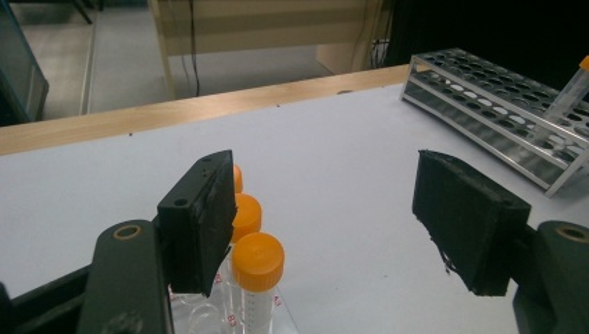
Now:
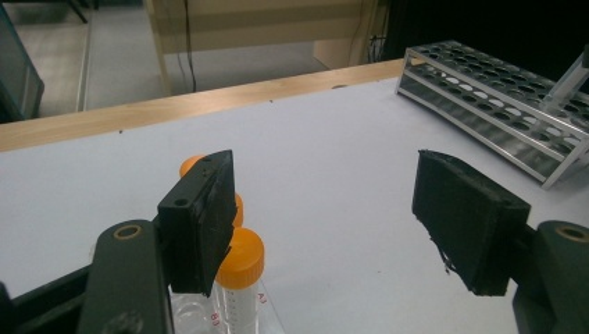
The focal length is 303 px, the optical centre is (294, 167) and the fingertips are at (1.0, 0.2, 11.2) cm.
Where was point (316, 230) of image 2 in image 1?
[324, 234]
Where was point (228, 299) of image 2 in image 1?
[247, 302]
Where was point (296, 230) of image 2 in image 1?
[305, 234]
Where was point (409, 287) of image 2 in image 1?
[414, 290]
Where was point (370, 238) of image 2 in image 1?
[377, 242]
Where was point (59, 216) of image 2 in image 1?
[69, 217]
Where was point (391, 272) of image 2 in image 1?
[397, 275]
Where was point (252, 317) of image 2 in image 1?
[267, 319]
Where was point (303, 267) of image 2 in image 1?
[313, 271]
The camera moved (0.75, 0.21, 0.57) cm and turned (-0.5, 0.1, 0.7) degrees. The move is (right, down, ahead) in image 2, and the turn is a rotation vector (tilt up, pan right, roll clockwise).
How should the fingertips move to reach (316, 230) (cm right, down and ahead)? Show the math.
Same point in image 1: (324, 234)
Lens distortion: small
Without the rotation = (324, 234) rotated by (0.5, -0.1, -0.7) degrees = (324, 231)
Disparity in x = 324 - 316 = 8 px, too small to triangulate
Depth ≈ 27.1 cm
Right of the camera = (x - centre x) · depth / focal length = (316 - 294) · 27.1 / 303 = 2.0 cm
Down from the camera = (y - centre y) · depth / focal length = (230 - 167) · 27.1 / 303 = 5.6 cm
Offset = (right, down, depth) - fingertips = (2.0, 5.6, 27.1) - (1.0, 0.2, 11.2) = (1.0, 5.4, 15.9) cm
Between the fingers? no
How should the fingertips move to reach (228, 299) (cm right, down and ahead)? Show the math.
Same point in image 1: (247, 302)
Lens distortion: small
Without the rotation = (247, 302) rotated by (0.5, -0.1, -0.7) degrees = (248, 299)
Disparity in x = 248 - 228 = 20 px
Pixels from centre = 248 - 294 = -46 px
Depth = (focal length · move right - pixels from centre · move ahead) / disparity = (303 · 0.75 - (-46) · 0.57) / 20 = (227.25 - (-26.22)) / 20 = 253.47 / 20 = 12.7 cm
Right of the camera = (x - centre x) · depth / focal length = (228 - 294) · 12.7 / 303 = -2.8 cm
Down from the camera = (y - centre y) · depth / focal length = (299 - 167) · 12.7 / 303 = 5.5 cm
Offset = (right, down, depth) - fingertips = (-2.8, 5.5, 12.7) - (1.0, 0.2, 11.2) = (-3.8, 5.3, 1.5) cm
Between the fingers? no
